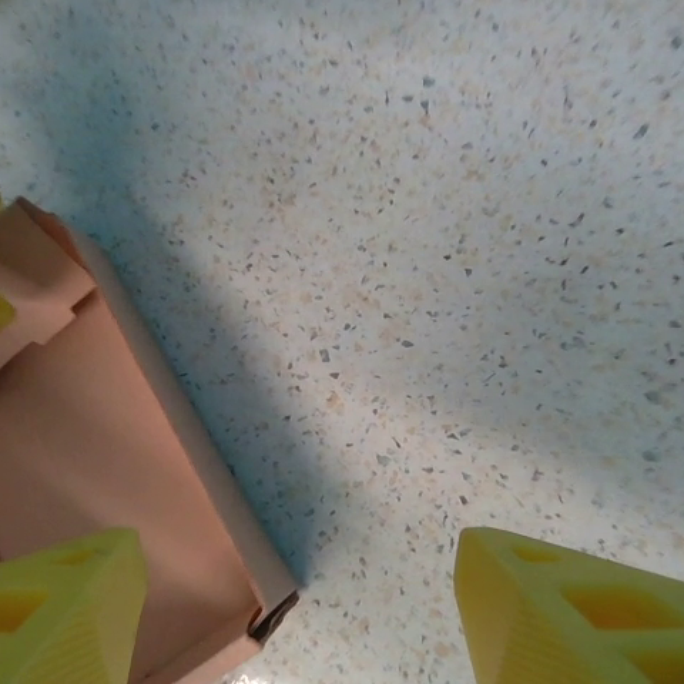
- forward gap from the jaw tips along the gripper's pointing direction to the box @ (61, 431): 0.111 m
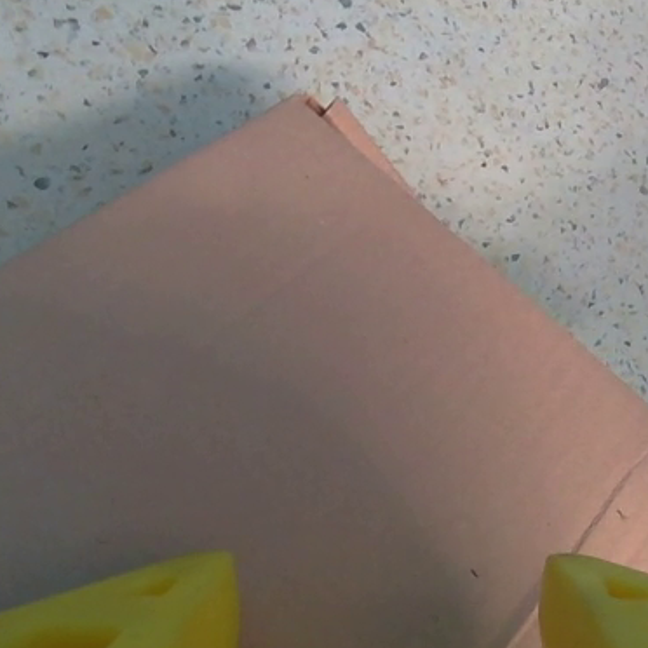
- forward gap from the jaw tips along the gripper's pointing direction to the box @ (260, 364): 0.031 m
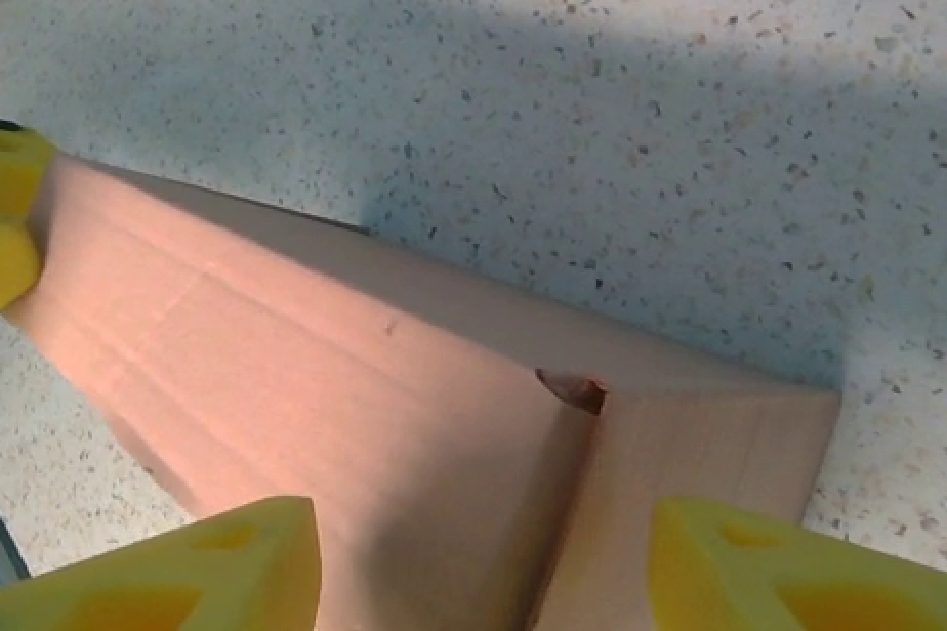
- forward gap from the jaw tips along the gripper's pointing direction to the paper box @ (482, 435): 0.005 m
